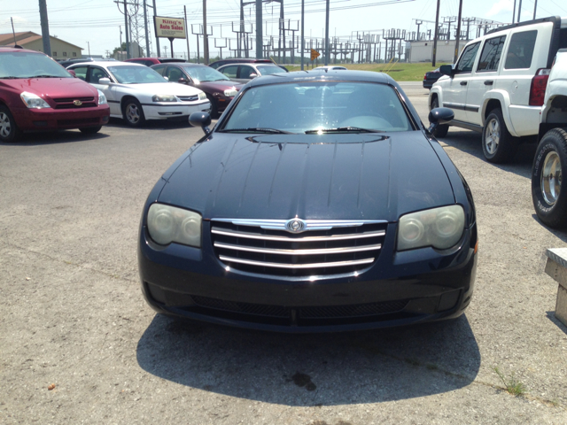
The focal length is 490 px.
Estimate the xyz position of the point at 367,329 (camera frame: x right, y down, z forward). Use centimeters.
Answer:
(39, 54, 227)

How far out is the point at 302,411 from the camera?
2117 millimetres

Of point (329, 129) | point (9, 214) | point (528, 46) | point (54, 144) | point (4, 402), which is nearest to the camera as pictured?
point (4, 402)

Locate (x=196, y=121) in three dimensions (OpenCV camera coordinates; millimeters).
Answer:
(-754, -785, 4250)

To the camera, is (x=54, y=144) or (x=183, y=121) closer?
(x=54, y=144)

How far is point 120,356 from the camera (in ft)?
8.36

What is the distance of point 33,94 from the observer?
8891 mm

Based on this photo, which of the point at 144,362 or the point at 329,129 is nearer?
the point at 144,362

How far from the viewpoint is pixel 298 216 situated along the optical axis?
2.28 metres

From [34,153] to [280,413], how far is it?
771 centimetres

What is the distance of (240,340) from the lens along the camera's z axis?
2.69 m

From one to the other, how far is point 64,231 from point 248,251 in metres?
2.88

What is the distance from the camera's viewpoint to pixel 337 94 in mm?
3852

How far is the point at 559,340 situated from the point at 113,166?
6.34 meters

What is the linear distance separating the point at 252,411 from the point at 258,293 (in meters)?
0.50

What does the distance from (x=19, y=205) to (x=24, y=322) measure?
2.81 metres

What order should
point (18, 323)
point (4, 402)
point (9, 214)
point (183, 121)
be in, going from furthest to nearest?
point (183, 121), point (9, 214), point (18, 323), point (4, 402)

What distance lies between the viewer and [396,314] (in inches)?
90.6

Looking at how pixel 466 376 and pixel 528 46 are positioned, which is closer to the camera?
pixel 466 376

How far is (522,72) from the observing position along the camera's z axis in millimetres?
6270

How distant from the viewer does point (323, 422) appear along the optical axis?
205cm

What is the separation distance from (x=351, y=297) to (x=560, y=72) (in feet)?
11.4

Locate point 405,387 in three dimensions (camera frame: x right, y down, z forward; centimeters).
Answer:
(56, 80, 226)
